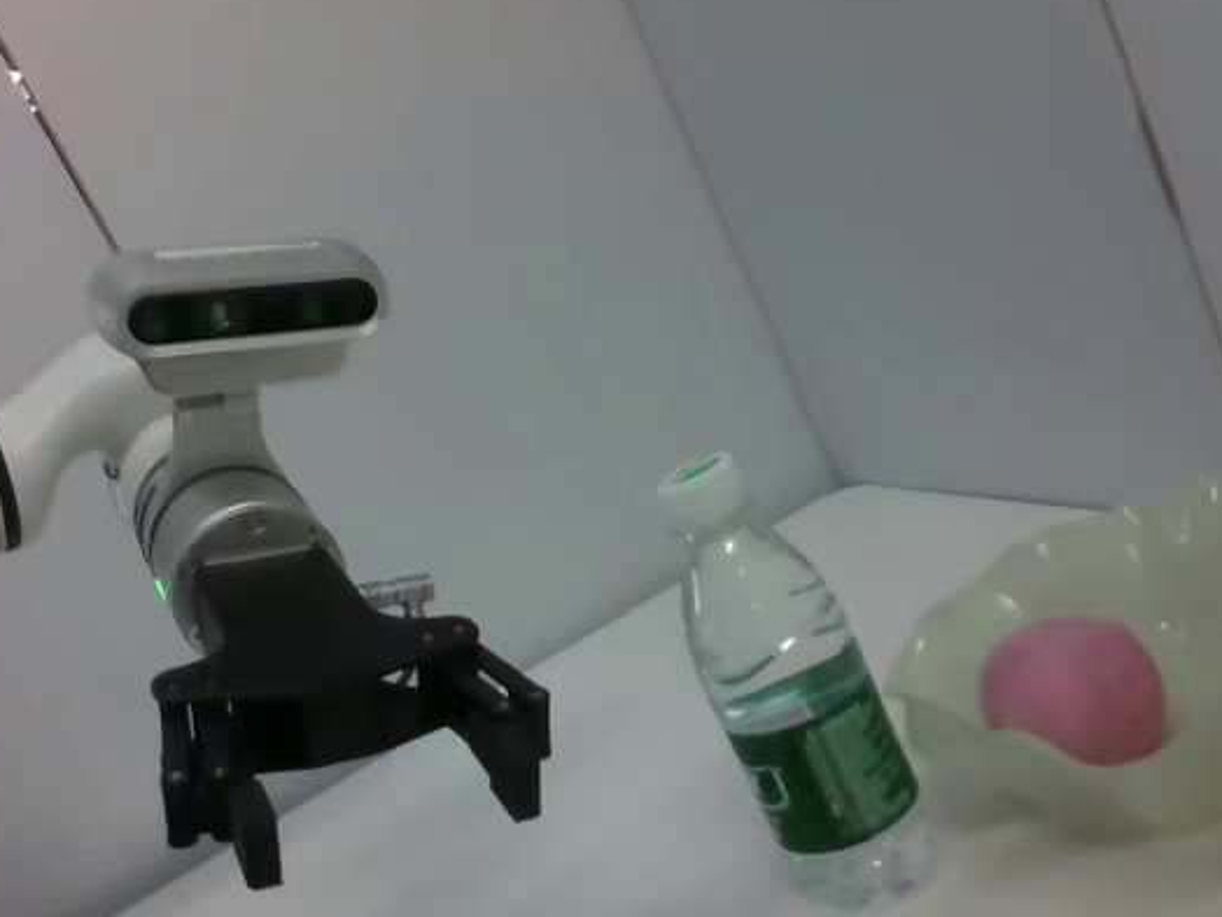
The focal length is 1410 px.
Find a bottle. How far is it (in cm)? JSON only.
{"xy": [777, 659], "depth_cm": 51.1}
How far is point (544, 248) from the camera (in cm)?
94.3
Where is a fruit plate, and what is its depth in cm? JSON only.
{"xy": [1176, 565], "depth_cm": 60.8}
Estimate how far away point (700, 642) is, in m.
0.526
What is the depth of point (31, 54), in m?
0.832
